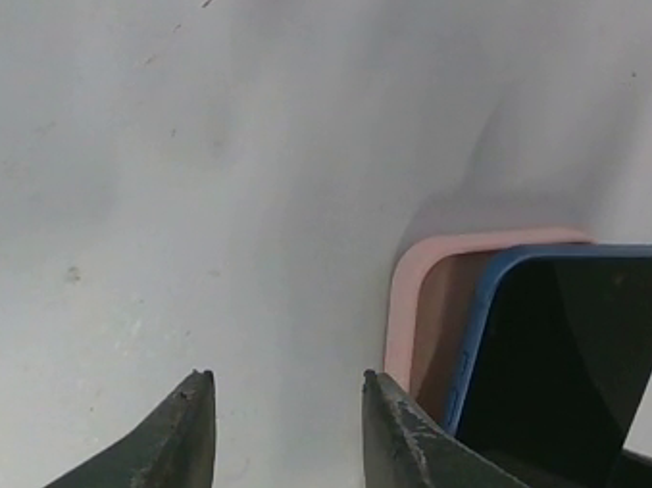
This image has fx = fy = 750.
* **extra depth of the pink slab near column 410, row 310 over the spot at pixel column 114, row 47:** 1.8 inches
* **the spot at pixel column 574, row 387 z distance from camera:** 9.1 inches
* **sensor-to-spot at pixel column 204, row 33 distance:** 7.1 inches
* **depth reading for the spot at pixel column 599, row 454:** 9.6 inches
